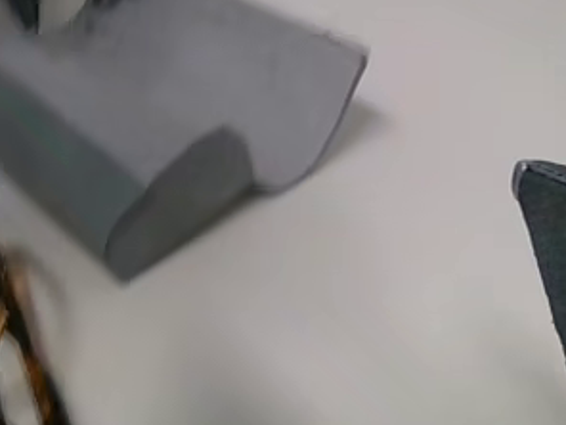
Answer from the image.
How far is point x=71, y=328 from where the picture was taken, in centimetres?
roughly 20.0 cm

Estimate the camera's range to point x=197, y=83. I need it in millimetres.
roughly 294 mm

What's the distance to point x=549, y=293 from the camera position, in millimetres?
roughly 101 mm

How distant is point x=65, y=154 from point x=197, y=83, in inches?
roughly 3.6 in

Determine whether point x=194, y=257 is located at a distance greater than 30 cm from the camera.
no

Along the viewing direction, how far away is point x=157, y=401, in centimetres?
roughly 18.6 cm

